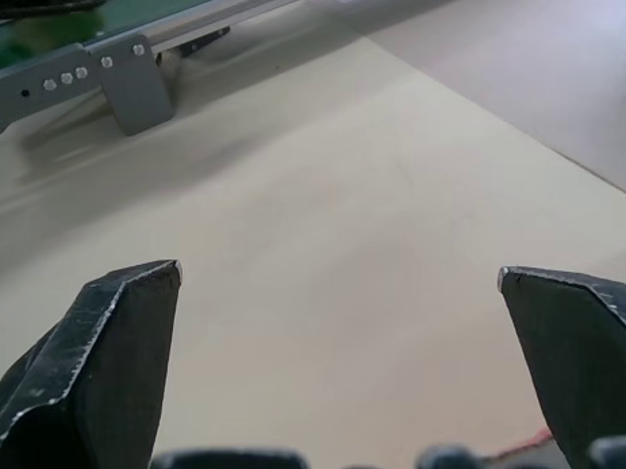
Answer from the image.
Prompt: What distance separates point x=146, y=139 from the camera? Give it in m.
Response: 0.369 m.

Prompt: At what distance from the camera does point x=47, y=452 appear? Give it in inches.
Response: 2.2 in.

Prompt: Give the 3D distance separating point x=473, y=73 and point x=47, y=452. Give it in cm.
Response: 38.9 cm.

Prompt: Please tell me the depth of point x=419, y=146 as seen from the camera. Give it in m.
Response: 0.329 m.

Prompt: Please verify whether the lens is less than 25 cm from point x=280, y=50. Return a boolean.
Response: False

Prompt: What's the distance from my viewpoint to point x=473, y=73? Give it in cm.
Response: 38.9 cm.

